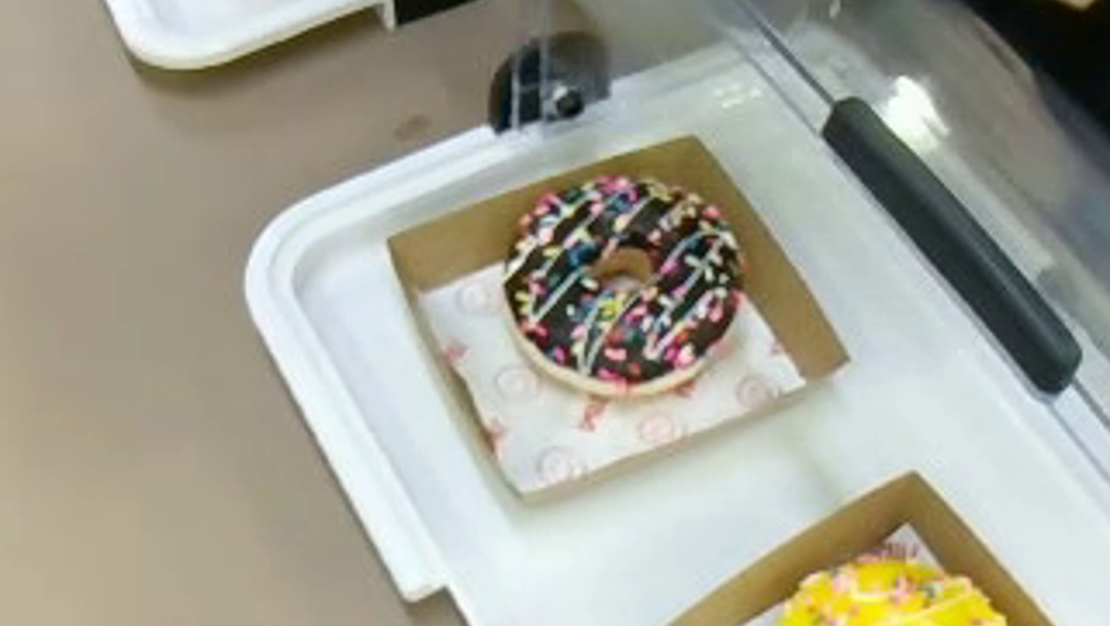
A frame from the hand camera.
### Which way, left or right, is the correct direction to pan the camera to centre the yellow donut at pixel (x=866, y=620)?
right

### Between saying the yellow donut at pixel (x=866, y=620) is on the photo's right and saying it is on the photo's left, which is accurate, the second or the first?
the first

